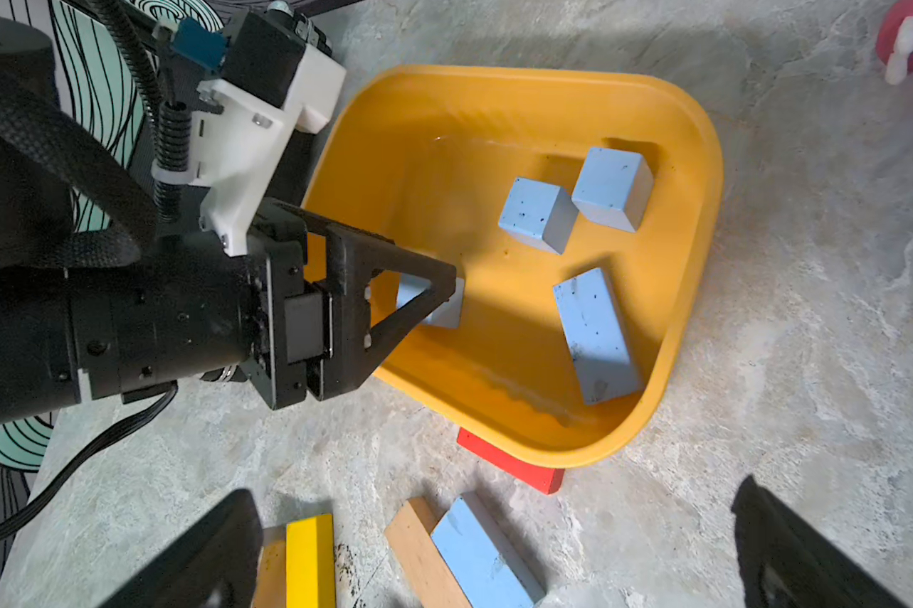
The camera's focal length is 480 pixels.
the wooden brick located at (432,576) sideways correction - 2.9cm left
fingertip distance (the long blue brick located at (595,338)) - 15.6cm
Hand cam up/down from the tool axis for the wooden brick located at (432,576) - down
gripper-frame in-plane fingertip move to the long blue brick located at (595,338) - 5.4cm right / 6.0cm down
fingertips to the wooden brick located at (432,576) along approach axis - 9.1cm
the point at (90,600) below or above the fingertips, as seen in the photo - below
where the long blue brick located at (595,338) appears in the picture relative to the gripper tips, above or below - above
